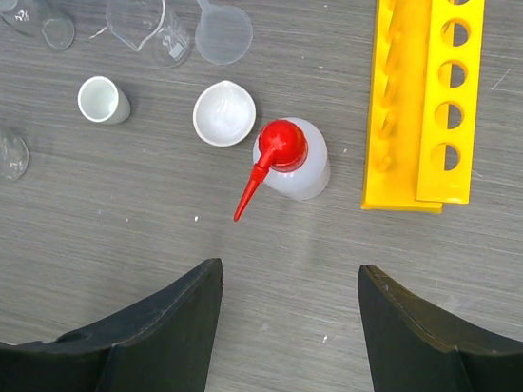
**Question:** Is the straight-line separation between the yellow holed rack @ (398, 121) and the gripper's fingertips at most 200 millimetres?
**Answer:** no

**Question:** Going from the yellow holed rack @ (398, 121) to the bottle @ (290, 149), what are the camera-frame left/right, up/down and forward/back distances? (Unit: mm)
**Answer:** 101 millimetres to the left, then 49 millimetres down, then 106 millimetres back

